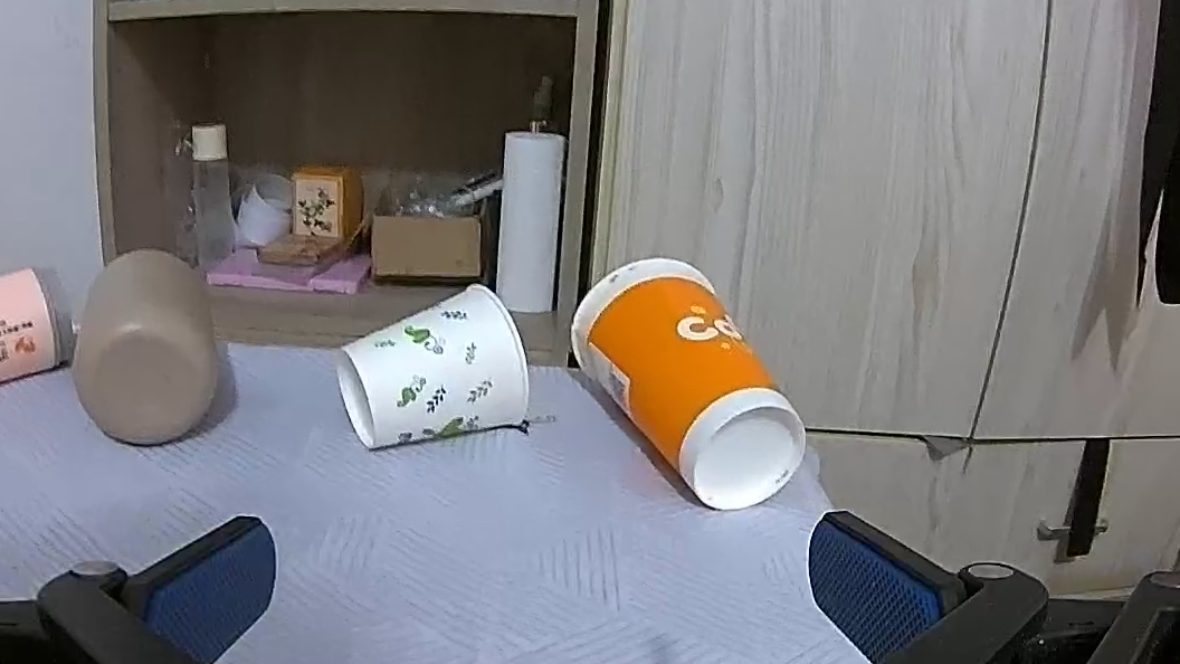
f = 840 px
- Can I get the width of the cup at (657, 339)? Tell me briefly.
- A grasp on the cup at (657, 339) requires a jaw opening of about 2.7 inches.
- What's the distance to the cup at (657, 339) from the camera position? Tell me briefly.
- The cup at (657, 339) appears at a camera distance of 16.1 inches.
